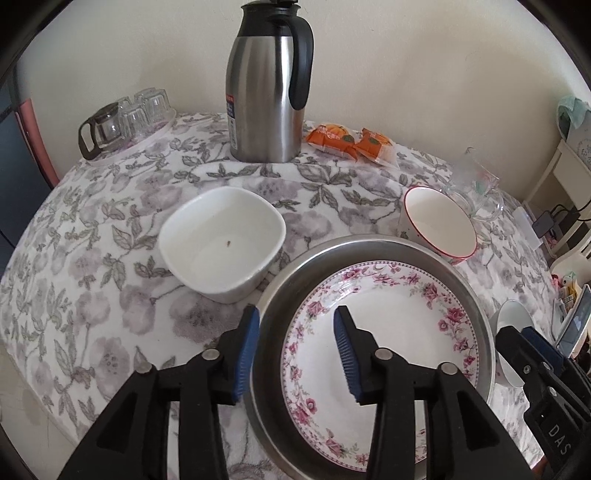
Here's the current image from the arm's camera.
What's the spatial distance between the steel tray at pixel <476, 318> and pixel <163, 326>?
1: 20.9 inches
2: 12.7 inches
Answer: 2
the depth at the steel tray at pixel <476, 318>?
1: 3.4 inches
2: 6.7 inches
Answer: 2
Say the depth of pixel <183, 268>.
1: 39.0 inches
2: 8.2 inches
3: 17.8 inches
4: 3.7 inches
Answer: 2
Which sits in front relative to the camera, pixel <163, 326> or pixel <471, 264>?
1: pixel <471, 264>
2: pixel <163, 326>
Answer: 2
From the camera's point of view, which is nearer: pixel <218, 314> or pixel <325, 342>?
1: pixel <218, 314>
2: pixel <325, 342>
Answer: 2
